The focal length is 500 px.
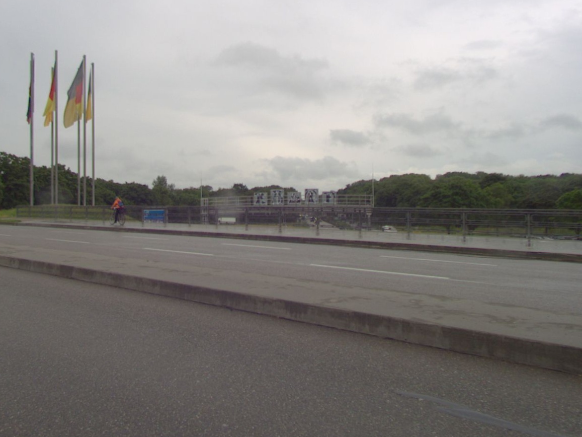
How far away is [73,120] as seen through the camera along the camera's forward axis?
6467cm

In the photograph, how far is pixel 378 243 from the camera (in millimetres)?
18372

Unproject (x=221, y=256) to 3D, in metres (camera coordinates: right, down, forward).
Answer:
(-1.94, 1.01, 13.77)

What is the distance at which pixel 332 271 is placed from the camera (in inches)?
419

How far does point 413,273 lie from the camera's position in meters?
10.8

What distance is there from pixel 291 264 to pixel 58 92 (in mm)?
56347

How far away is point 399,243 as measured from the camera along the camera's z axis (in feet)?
61.1

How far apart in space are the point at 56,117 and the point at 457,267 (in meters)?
56.6

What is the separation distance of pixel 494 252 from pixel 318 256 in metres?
5.52

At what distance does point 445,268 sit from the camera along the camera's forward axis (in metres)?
12.2

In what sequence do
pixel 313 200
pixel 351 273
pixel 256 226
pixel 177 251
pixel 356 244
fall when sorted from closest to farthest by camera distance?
pixel 351 273 → pixel 177 251 → pixel 356 244 → pixel 256 226 → pixel 313 200

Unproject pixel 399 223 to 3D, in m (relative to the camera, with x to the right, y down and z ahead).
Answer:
(4.61, 0.18, 22.69)

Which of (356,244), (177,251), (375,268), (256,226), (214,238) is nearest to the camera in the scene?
(375,268)

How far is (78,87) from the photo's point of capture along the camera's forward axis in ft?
193

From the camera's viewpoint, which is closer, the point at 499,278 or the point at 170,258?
the point at 499,278

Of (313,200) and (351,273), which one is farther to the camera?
(313,200)

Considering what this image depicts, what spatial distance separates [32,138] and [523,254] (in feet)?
189

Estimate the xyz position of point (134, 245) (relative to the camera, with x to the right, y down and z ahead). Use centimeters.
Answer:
(-557, 94, 1735)

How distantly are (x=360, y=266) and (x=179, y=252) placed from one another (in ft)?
18.0

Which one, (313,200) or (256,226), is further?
(313,200)

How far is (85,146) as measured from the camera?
59.6 meters

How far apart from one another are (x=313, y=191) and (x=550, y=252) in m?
37.2

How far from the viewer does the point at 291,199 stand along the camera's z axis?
52573 millimetres
